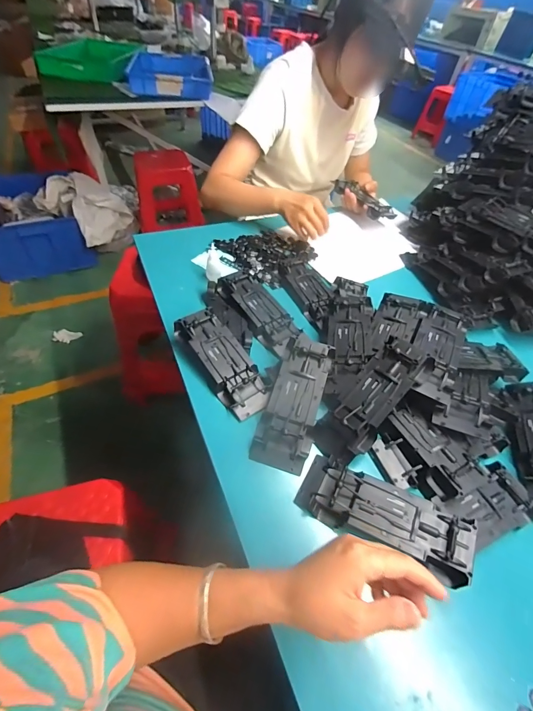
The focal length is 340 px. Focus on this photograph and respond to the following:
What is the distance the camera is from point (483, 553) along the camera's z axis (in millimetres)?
397

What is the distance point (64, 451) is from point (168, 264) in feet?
2.820

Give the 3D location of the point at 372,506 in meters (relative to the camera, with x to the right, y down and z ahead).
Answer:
(0.126, 0.179, 0.399)

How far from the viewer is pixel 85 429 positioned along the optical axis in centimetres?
122.5

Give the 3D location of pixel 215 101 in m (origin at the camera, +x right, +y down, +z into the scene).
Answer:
(-0.224, -1.116, 1.481)

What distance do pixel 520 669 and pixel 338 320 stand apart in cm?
46.1

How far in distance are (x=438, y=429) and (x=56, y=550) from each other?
2.093 ft

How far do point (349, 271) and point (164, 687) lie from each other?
2.473 ft

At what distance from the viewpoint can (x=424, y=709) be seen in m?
0.310

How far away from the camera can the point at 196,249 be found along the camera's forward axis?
750 mm

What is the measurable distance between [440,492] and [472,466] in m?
0.053

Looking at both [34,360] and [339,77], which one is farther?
[34,360]

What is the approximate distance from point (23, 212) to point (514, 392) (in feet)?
7.291

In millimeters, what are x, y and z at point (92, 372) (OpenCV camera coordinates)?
(-709, 67, 1376)

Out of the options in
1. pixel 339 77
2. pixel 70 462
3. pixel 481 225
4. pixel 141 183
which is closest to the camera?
pixel 481 225

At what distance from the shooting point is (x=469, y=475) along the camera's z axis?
42.2 cm

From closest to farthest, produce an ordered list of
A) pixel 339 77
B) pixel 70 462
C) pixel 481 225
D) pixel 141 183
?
pixel 481 225
pixel 339 77
pixel 70 462
pixel 141 183

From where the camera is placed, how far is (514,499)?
430 mm

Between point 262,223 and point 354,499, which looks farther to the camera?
point 262,223

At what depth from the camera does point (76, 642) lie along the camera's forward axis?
0.755 ft

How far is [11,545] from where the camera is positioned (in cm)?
54.9

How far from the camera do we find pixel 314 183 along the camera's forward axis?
37.99 inches
